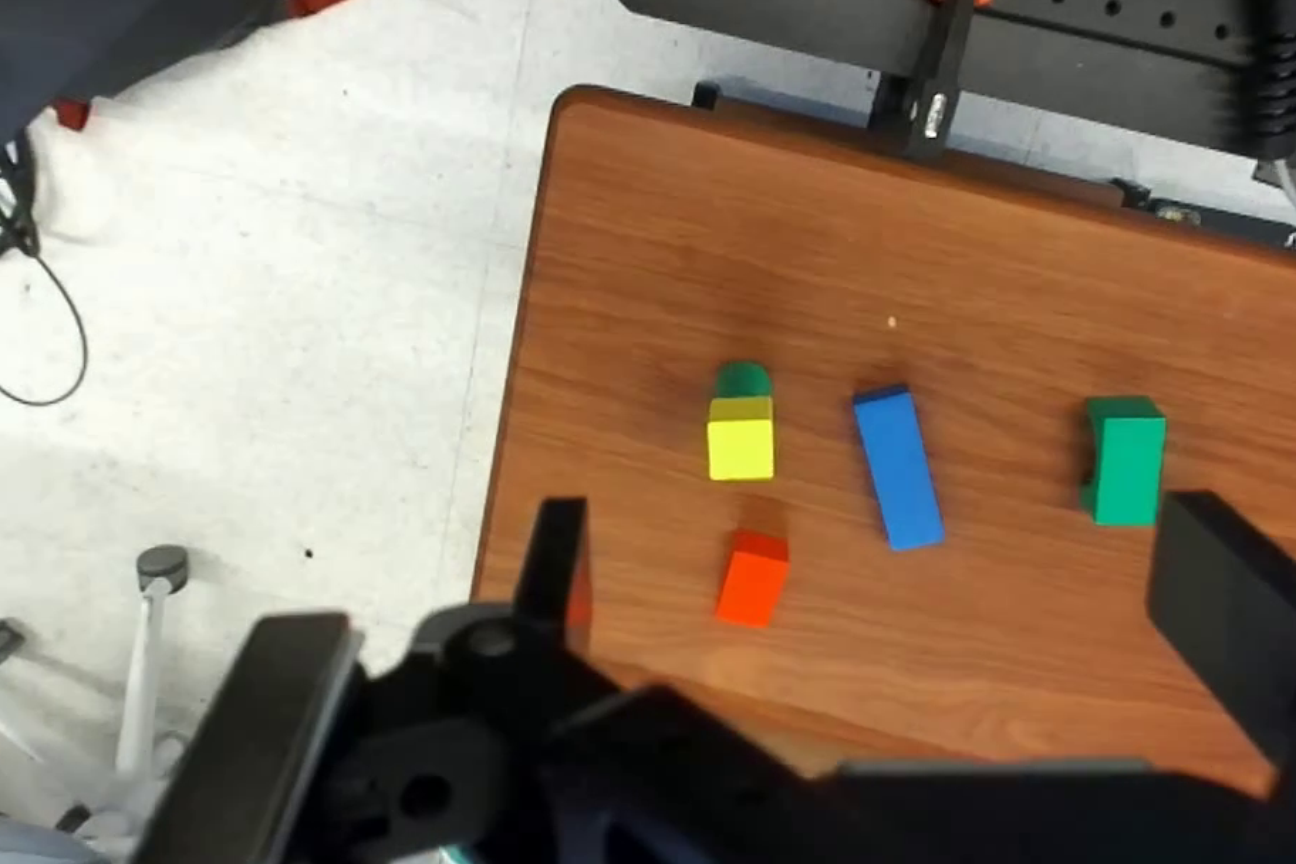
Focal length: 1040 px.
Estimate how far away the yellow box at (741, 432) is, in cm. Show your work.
Actual size ~ 3.7 cm
Edge pixels: (741, 398), (741, 479)
Apparent size = 479 - 398 = 81 px
Depth = focal length * actual size / apparent size = 1040 * 3.7 / 81 = 47.5 cm
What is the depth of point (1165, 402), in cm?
54.5
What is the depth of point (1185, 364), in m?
0.535
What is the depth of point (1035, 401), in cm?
54.8
